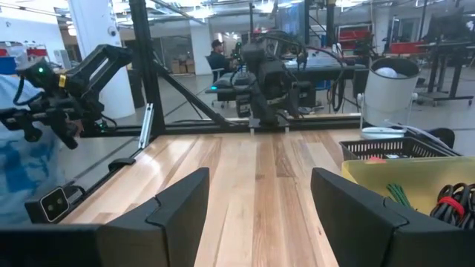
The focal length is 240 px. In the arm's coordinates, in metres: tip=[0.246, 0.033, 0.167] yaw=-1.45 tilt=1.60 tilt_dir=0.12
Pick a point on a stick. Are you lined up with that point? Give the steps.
Stick: pixel (401, 194)
Going straight down, the gripper lands: below the image
Gap right in the image ≈ 0.237 m
Gap up in the image ≈ 0.226 m
Image right, in the arm's axes = (cos(yaw), sin(yaw)) = (cos(-1.45), sin(-1.45)) = (0.121, -0.993)
Image up, in the arm's axes = (-sin(yaw), cos(yaw)) = (0.993, 0.121)
Move = gap right × image right + gap up × image up = 0.237 × (0.121, -0.993) + 0.226 × (0.993, 0.121) = (0.253, -0.208) m
Target = tip + move = (0.246, 0.033) + (0.253, -0.208) = (0.499, -0.175) m
Distance to move = √(0.253² + (-0.208)²) = 0.328 m
Lined up (within 0.02 m)? 0.328 ≥ 0.02, so no
